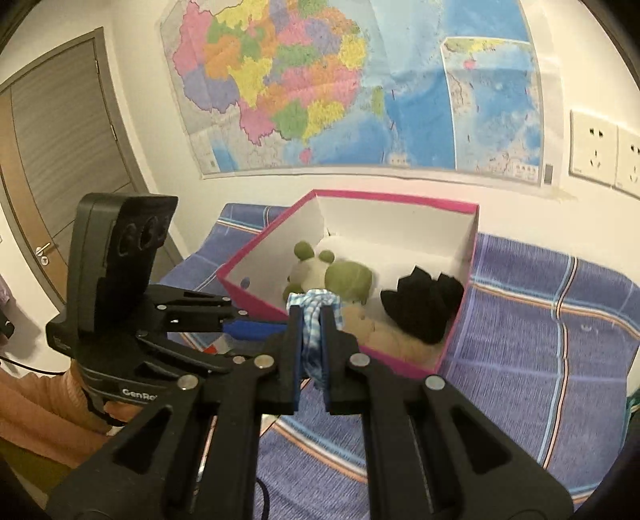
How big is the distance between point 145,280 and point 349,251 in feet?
1.163

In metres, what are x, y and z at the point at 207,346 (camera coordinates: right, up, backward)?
(-0.167, -0.151, -0.352)

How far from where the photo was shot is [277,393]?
0.068m

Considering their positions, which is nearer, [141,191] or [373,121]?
[373,121]

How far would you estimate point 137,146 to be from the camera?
1100 mm

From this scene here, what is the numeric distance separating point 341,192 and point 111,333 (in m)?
0.383

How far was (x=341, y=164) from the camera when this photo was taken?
0.413 meters

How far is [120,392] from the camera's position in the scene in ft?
0.250

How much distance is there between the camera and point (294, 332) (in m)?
0.096

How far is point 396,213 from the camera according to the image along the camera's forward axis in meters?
0.369

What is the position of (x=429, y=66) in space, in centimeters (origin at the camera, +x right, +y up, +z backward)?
(15.2, 23.8, -22.1)

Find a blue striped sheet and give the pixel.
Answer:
(540, 340)

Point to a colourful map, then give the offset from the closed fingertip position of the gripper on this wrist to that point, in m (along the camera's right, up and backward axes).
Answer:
[360, 88], offset (0.073, 0.279, -0.172)

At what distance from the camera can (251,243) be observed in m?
0.364

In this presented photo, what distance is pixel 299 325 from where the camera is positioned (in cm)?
10.3

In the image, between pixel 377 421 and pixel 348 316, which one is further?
pixel 348 316

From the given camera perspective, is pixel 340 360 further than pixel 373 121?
No

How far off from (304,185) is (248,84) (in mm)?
258

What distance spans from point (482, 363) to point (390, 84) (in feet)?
1.235
